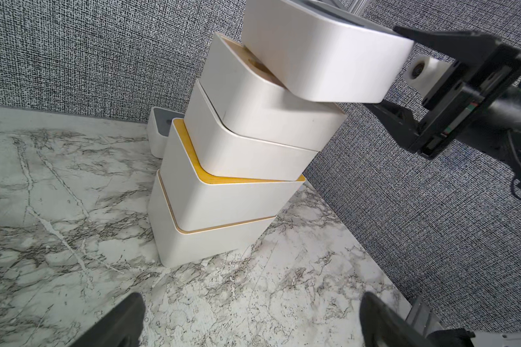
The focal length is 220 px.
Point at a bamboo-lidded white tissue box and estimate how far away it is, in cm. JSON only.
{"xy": [259, 110], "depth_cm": 22.3}
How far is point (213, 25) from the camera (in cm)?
55.9
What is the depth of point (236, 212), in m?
0.335
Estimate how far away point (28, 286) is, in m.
0.263
